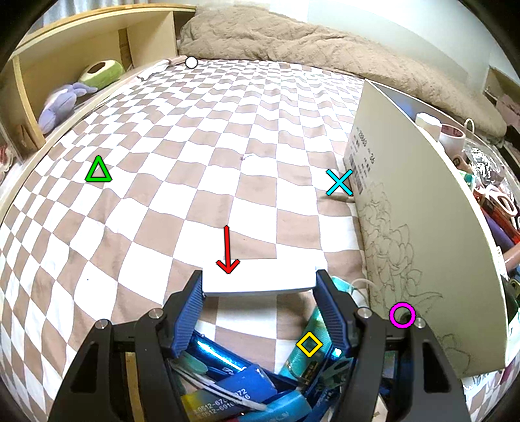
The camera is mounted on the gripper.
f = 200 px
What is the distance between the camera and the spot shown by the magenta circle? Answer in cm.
9.0 cm
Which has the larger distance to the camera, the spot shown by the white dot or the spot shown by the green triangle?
the spot shown by the white dot
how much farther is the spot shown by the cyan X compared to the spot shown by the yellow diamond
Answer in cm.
10.7 cm
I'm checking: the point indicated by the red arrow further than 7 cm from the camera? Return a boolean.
true
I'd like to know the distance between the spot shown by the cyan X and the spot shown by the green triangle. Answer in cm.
30.1 cm
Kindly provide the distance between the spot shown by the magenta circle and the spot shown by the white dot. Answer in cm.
85.6 cm
